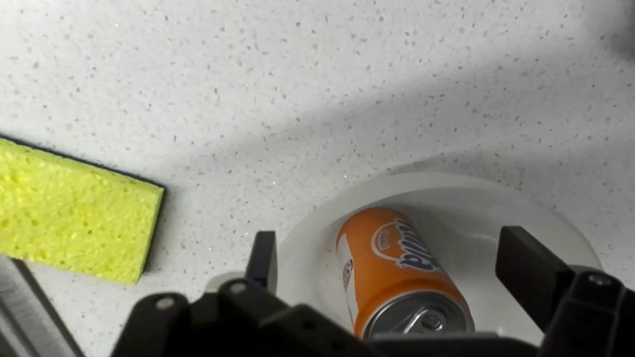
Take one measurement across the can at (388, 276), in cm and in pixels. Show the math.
Physical size ≈ 4.9 cm
Endpoints: (343, 286), (440, 265)
Size in pixels = √((440 − 343)² + (286 − 265)²) = 99 px
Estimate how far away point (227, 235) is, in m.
0.28
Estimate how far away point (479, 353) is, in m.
0.09
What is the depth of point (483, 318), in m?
0.31
